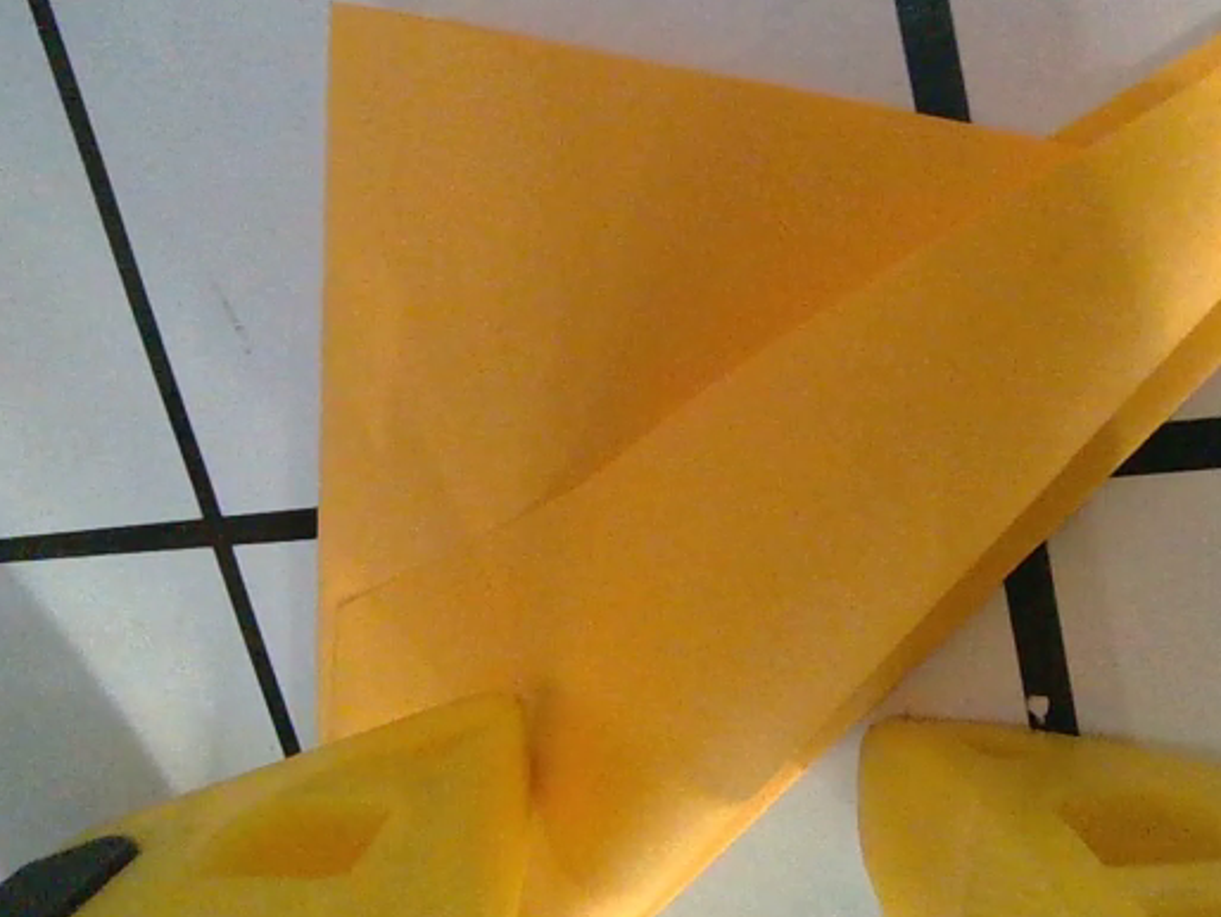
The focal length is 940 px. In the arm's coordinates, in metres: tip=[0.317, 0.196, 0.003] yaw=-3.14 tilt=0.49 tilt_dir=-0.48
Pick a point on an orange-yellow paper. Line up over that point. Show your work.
Orange-yellow paper: at (718, 371)
Where the gripper would land: (713, 738)
Error right in the picture ≈ 0.005 m
Error up in the picture ≈ 0.040 m
Picture right, in the arm's axes = (cos(yaw), sin(yaw)) = (cos(-3.14), sin(-3.14)) = (-1.000, -0.002)
Picture up, in the arm's axes = (-sin(yaw), cos(yaw)) = (0.002, -1.000)
Move = error right × picture right + error up × picture up = 0.005 × (-1.000, -0.002) + 0.040 × (0.002, -1.000) = (-0.005, -0.040) m
New position = tip + move = (0.317, 0.196) + (-0.005, -0.040) = (0.312, 0.156) m
Distance to move = √((-0.005)² + (-0.040)²) = 0.040 m
Lined up before the move (within 0.02 m)? 0.040 ≥ 0.02, so no
